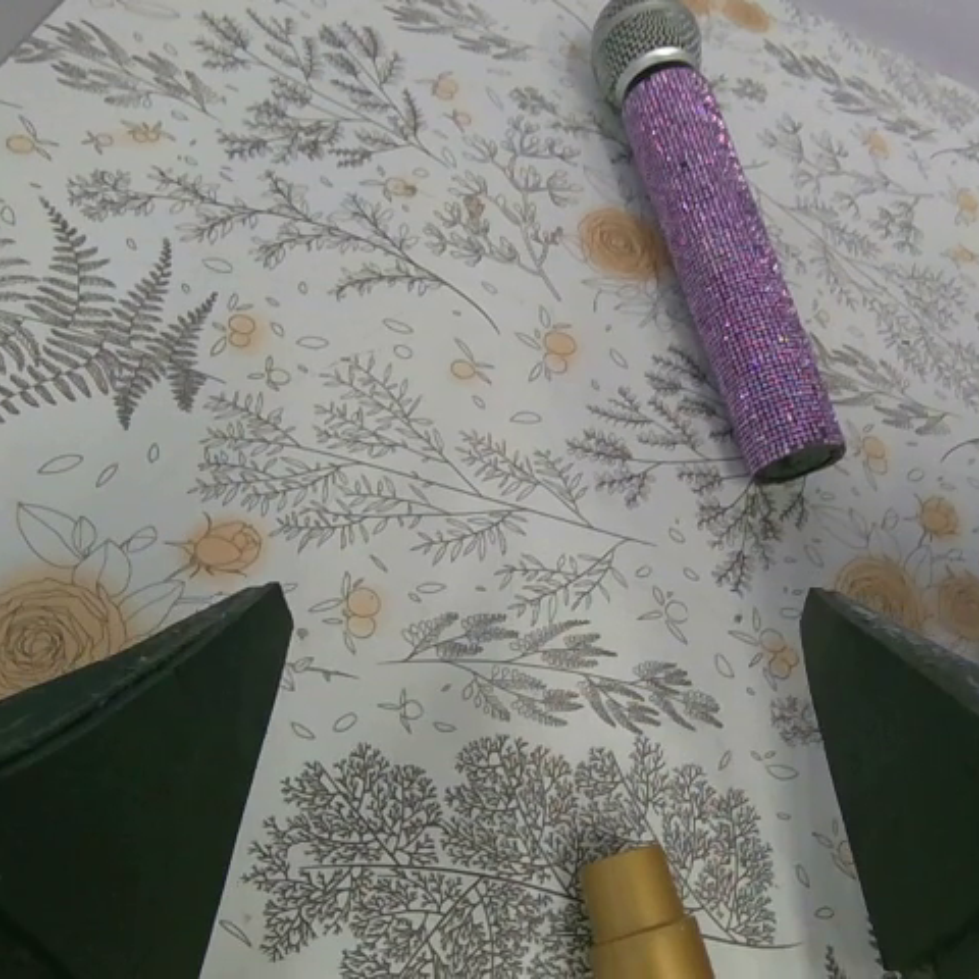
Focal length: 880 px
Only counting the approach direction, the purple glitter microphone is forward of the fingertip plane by 20.6 cm.
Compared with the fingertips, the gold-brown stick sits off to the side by 2.6 cm right.
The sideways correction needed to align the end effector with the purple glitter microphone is 6.5 cm right.
